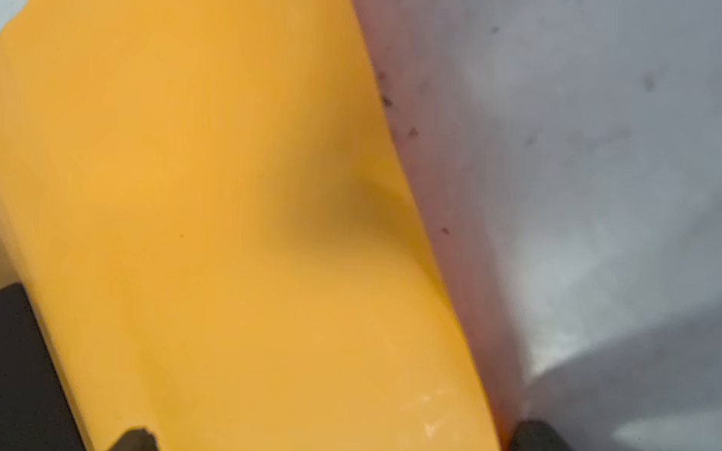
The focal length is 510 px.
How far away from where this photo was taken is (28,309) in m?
0.228

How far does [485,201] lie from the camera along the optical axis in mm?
94

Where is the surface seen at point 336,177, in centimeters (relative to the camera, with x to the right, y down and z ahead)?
(-0.5, -1.0, 10.7)

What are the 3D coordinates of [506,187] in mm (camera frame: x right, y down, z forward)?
(25, -7, 90)

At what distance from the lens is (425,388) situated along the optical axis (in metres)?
0.114

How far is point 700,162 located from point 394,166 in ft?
0.158

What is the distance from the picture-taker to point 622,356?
0.090 metres

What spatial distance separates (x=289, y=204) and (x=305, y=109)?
22 mm

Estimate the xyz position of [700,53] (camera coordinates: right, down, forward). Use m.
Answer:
(0.045, -0.022, 0.069)

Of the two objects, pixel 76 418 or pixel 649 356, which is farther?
pixel 76 418

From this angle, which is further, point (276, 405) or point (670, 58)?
point (276, 405)

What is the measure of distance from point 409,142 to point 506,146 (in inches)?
0.71

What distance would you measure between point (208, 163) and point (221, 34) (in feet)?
0.099

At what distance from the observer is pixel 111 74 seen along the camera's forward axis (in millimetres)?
133

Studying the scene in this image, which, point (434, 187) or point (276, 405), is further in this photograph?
point (276, 405)

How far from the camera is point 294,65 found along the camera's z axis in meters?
0.099

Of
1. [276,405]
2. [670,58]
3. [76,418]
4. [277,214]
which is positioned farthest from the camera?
[76,418]

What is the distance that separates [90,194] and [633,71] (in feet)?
0.512

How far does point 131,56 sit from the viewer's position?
0.125 metres

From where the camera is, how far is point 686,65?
0.230 ft

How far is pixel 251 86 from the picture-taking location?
0.348ft

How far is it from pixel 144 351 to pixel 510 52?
0.494 feet

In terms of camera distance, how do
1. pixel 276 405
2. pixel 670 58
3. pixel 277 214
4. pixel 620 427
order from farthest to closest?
pixel 276 405 > pixel 277 214 > pixel 620 427 > pixel 670 58
